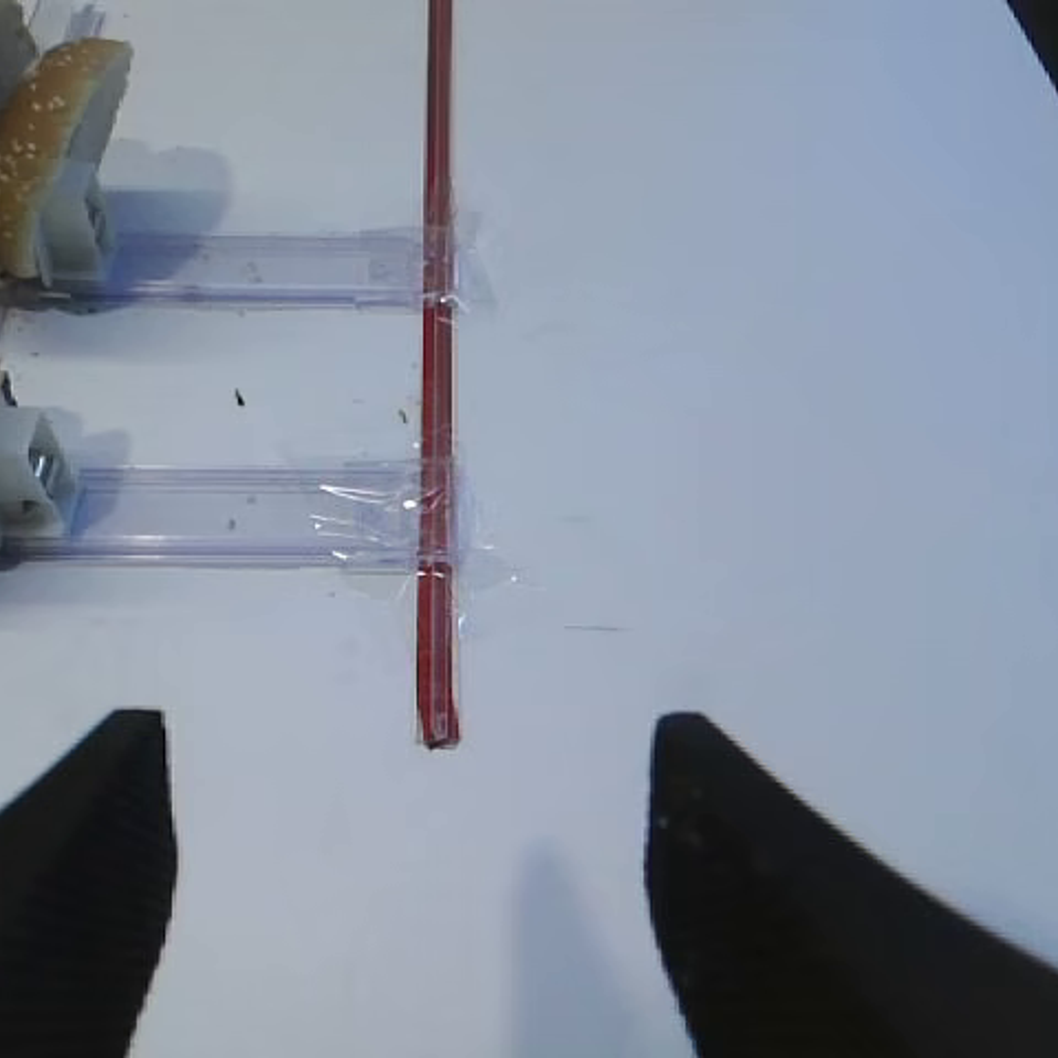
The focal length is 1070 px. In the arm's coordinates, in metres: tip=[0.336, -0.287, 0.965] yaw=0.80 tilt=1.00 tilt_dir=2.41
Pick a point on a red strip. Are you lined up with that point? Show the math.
Red strip: pixel (439, 397)
Spot straight below the gripper: (444, 1050)
Error right in the image ~ 0.002 m
Error up in the image ~ 0.204 m
Image right, in the arm's axes = (cos(yaw), sin(yaw)) = (cos(0.80), sin(0.80)) = (0.697, 0.717)
Image up, in the arm's axes = (-sin(yaw), cos(yaw)) = (-0.717, 0.697)
Move = error right * image right + error up * image up = 0.002 * (0.697, 0.717) + 0.204 * (-0.717, 0.697) = (-0.145, 0.144) m
New position = tip + move = (0.336, -0.287) + (-0.145, 0.144) = (0.191, -0.143) m
Distance to move = sqrt((-0.145)**2 + 0.144**2) = 0.204 m
Lined up (within 0.02 m)? 0.204 >= 0.02, so no
